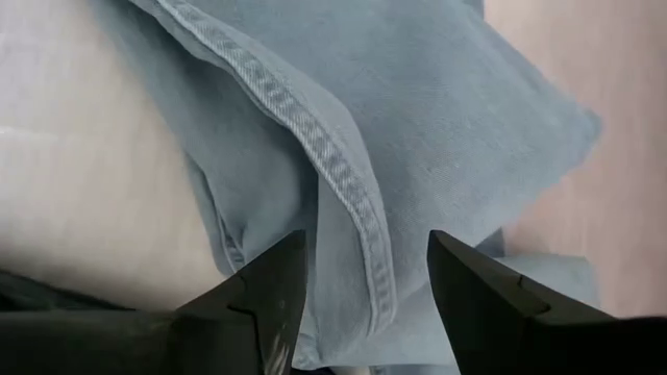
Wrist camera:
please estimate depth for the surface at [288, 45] ~218 millimetres
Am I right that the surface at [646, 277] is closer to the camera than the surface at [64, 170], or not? no
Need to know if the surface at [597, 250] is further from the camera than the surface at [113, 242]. yes
